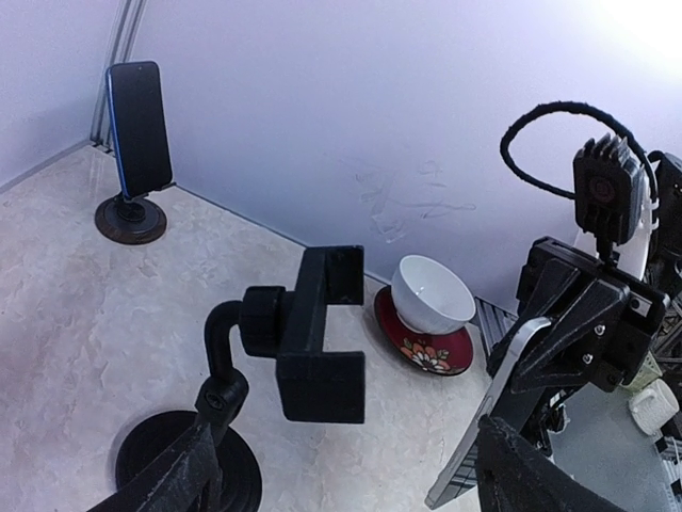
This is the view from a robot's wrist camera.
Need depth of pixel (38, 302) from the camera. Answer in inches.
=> about 11 inches
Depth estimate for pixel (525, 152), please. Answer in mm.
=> about 514 millimeters
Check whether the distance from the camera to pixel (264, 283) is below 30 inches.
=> yes
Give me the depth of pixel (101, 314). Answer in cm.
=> about 31 centimeters
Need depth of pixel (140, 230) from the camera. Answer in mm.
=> about 400 millimeters
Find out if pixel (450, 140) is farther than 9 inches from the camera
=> yes
